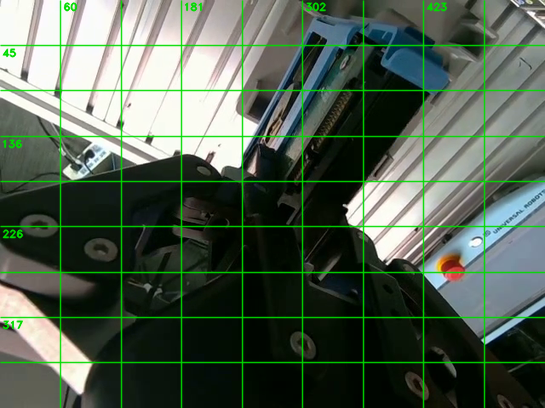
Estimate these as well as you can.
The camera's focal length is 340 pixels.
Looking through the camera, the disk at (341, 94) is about 11 cm away.
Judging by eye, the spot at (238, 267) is 9 cm from the camera.
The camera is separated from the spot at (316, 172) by 12 cm.
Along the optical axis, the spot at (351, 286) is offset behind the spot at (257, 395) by 5 cm.
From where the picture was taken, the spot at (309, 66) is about 17 cm away.
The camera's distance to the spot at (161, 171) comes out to 10 cm.
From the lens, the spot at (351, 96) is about 11 cm away.
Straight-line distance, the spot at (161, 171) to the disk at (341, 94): 6 cm.
